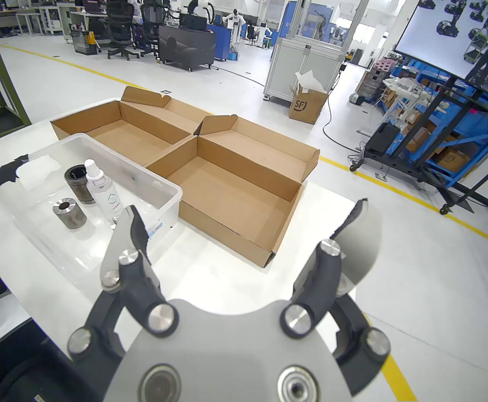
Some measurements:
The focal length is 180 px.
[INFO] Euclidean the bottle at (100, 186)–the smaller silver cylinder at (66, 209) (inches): 3.4
